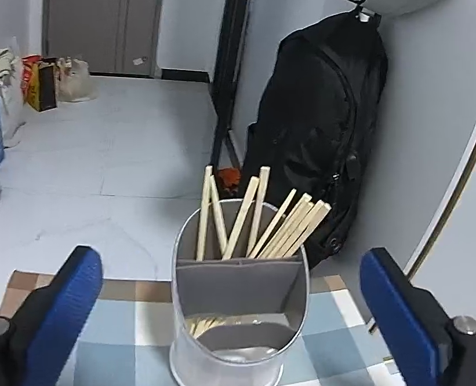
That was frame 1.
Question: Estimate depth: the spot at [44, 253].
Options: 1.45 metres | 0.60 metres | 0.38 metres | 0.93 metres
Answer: 0.93 metres

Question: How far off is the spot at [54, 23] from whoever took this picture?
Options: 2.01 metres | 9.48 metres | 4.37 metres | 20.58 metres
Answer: 2.01 metres

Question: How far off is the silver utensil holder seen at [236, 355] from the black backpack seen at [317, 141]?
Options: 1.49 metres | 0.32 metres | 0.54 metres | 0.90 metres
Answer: 0.32 metres

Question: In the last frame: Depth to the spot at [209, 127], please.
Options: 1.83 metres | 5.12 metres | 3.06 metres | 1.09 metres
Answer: 1.83 metres

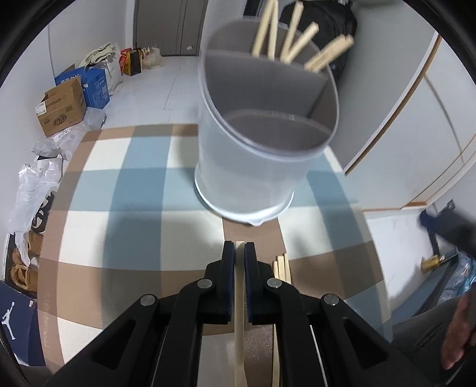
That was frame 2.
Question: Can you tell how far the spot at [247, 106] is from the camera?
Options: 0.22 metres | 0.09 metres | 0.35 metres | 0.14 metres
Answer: 0.14 metres

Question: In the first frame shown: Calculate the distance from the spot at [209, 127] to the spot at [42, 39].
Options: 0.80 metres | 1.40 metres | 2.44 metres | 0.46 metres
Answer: 1.40 metres

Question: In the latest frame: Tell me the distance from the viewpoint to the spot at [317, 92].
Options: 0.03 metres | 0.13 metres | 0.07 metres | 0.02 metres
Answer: 0.13 metres

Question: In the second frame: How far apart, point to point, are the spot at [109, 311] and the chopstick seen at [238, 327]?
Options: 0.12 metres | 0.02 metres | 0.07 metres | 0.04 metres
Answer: 0.12 metres

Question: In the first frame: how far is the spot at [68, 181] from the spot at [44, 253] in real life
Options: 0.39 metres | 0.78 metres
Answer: 0.39 metres

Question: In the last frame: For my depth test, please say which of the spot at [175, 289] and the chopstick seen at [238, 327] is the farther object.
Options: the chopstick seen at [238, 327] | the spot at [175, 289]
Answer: the spot at [175, 289]

